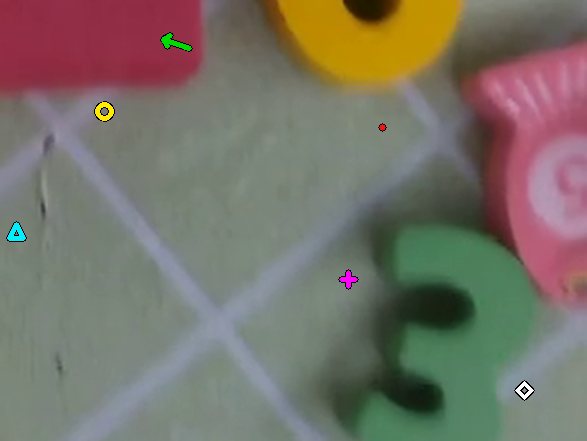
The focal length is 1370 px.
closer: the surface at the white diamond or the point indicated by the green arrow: The point indicated by the green arrow
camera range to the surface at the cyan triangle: 212mm
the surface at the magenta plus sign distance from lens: 221mm
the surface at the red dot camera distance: 222mm
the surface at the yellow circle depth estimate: 214mm
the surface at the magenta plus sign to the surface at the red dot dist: 25mm
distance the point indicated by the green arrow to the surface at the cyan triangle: 46mm
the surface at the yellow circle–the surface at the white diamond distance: 81mm
